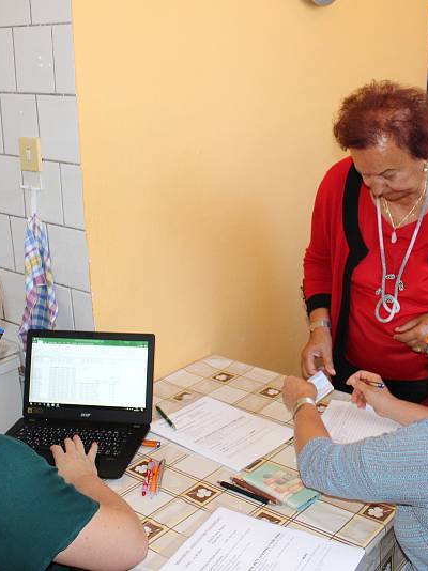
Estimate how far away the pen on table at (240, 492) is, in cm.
136.8
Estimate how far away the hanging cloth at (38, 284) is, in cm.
172.9
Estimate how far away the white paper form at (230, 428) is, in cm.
160.4
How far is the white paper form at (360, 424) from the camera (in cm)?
163.0
